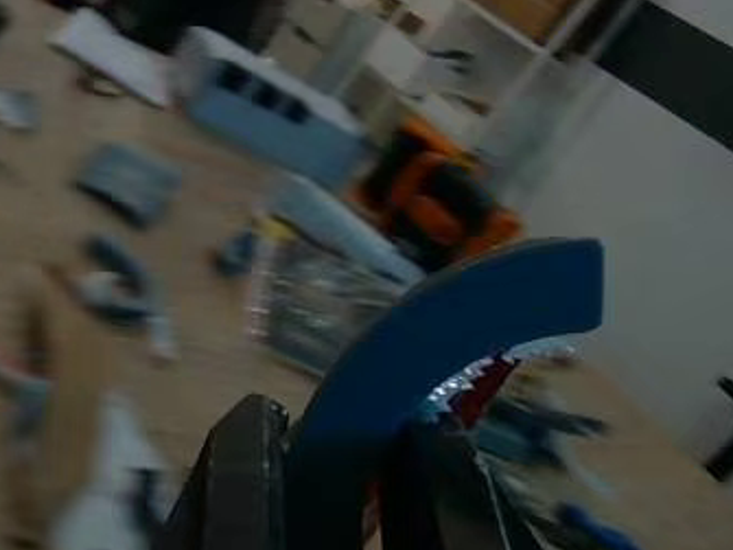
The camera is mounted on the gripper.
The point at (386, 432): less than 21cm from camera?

yep

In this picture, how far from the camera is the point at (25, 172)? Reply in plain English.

Around 42.5cm.

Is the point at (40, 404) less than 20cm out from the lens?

nope

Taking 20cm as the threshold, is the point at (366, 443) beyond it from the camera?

nope

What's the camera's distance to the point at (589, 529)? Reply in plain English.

The point at (589, 529) sits about 47.3cm away.

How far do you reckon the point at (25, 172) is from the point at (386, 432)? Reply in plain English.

Around 37.8cm.

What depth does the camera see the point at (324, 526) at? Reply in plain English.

It's 9.3cm away.

